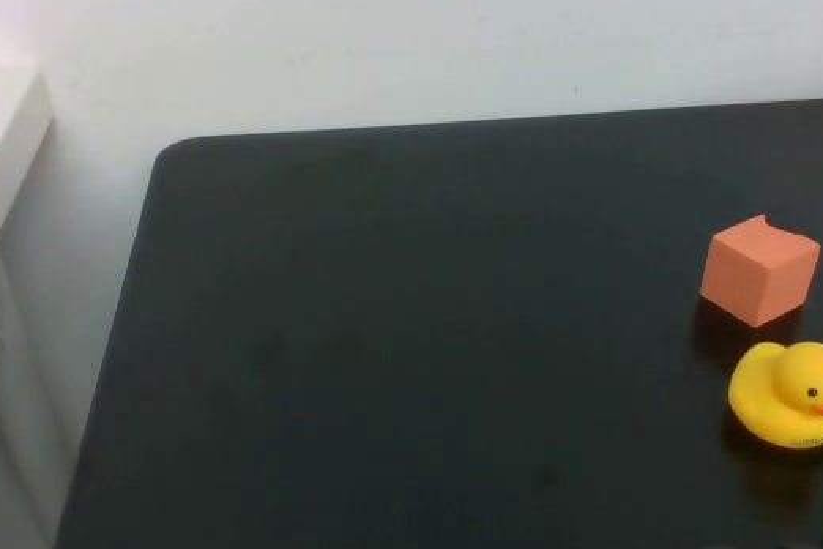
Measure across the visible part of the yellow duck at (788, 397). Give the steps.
True size ≈ 4.4 cm
Edge pixels: (788, 347), (788, 447)
Apparent size = 447 - 347 = 100 px
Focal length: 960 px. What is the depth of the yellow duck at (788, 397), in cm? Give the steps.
Distance = focal length * true size / apparent size = 960 * 4.4 / 100 = 42.2 cm
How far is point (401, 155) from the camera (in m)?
0.658
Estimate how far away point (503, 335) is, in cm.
49.7
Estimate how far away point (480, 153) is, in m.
0.655
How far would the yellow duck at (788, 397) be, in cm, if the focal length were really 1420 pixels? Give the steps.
Distance = focal length * true size / apparent size = 1420 * 4.4 / 100 = 62.5 cm
